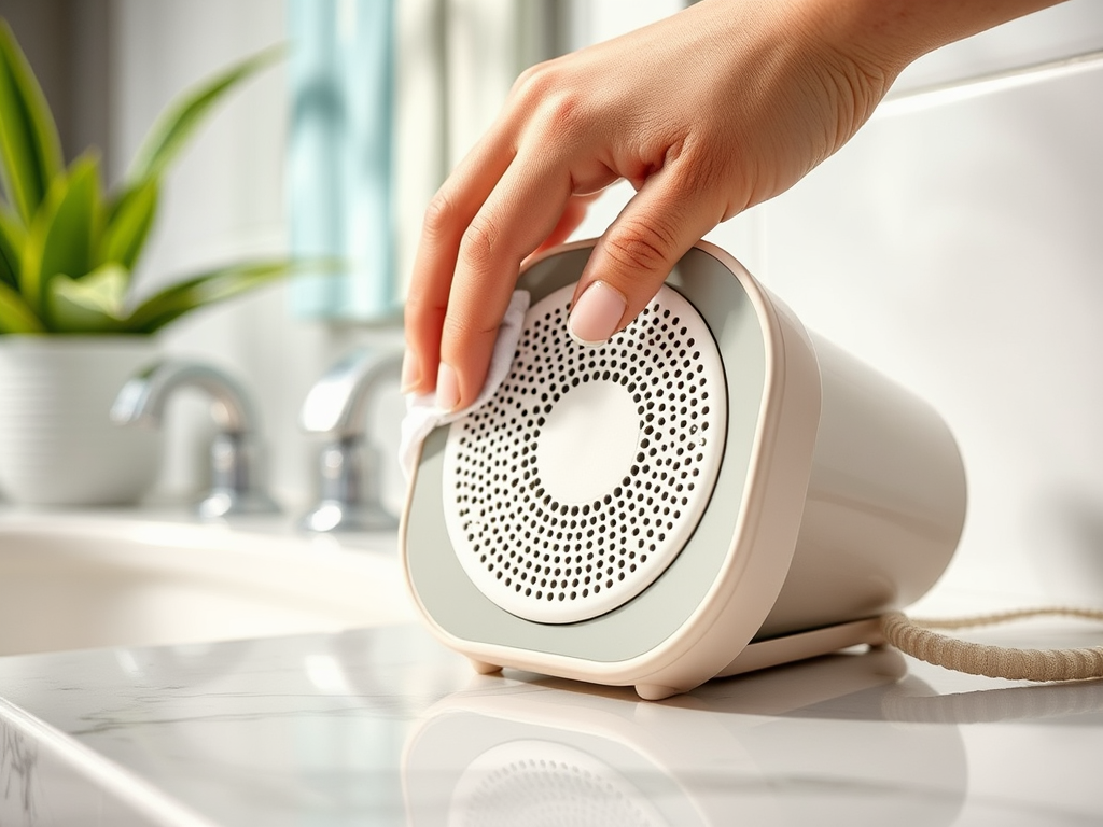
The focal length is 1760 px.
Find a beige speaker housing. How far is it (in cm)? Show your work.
Location: (779, 537)
Edge pixels: (444, 639), (947, 431)
Apparent size = sqrt((947 - 444)^2 + (639 - 431)^2) = 544 px
Actual size ≈ 15.7 cm
Depth = focal length * actual size / apparent size = 1760 * 15.7 / 544 = 50.8 cm
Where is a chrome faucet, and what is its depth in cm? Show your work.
Location: (349, 444)
Edge pixels: (345, 530), (353, 353)
Apparent size = sqrt((353 - 345)^2 + (530 - 353)^2) = 177 px
Actual size ≈ 9.0 cm
Depth = focal length * actual size / apparent size = 1760 * 9.0 / 177 = 89.5 cm
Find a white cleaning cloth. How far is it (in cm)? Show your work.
Location: (435, 414)
Edge pixels: (399, 460), (529, 296)
Apparent size = sqrt((529 - 399)^2 + (460 - 296)^2) = 209 px
Actual size ≈ 6.4 cm
Depth = focal length * actual size / apparent size = 1760 * 6.4 / 209 = 53.9 cm
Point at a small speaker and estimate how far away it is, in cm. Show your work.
Location: (679, 493)
Edge pixels: (401, 529), (961, 462)
Apparent size = sqrt((961 - 401)^2 + (529 - 462)^2) = 564 px
Actual size ≈ 16.0 cm
Depth = focal length * actual size / apparent size = 1760 * 16.0 / 564 = 49.9 cm
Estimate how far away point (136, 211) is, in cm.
112.9
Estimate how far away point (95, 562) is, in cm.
95.5
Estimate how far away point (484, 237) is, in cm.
50.9
